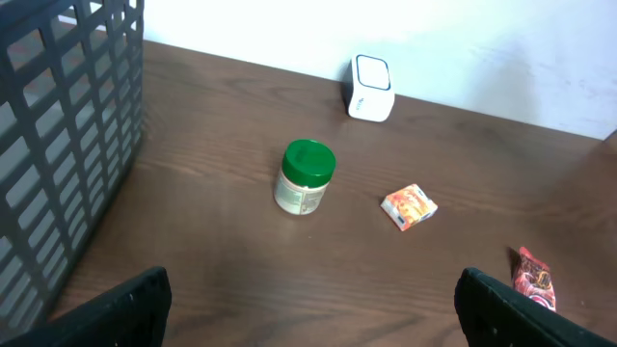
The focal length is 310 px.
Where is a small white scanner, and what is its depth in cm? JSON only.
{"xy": [367, 78], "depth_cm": 60.5}
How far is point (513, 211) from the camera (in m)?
0.564
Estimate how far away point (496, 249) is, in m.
0.488
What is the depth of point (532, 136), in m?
0.794
